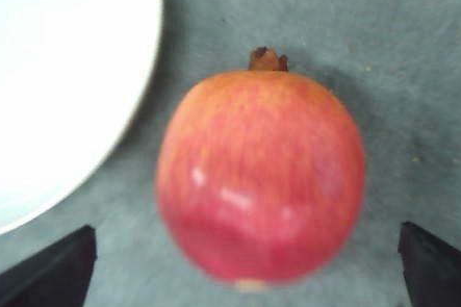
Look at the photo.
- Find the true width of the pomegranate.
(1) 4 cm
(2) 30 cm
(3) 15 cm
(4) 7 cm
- 4
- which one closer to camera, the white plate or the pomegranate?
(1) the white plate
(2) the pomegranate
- 2
